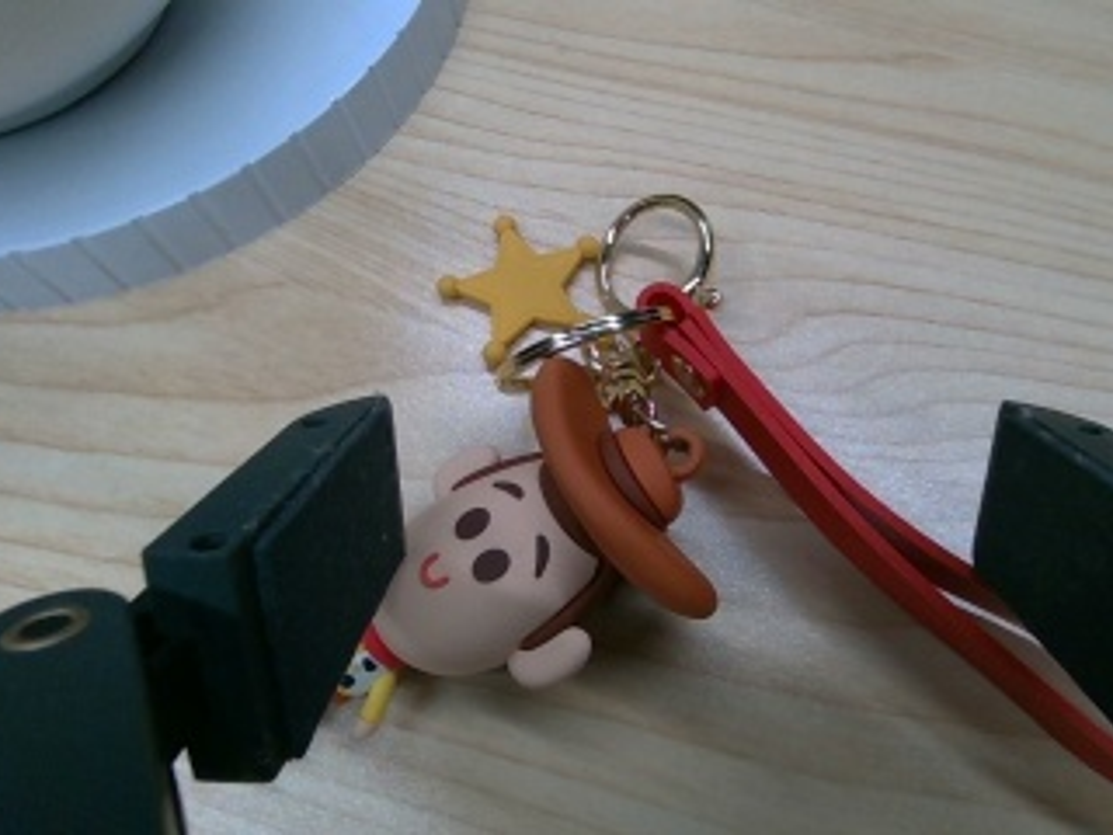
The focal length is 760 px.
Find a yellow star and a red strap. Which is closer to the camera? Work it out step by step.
Yellow star: pixel (519, 287), depth ≈ 13.8 cm
Red strap: pixel (892, 551), depth ≈ 10.2 cm
Depths: 10.2 < 13.8
Closer to the camera: red strap
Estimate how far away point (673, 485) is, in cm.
9.7
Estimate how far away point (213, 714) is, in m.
0.062
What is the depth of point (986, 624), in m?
0.113
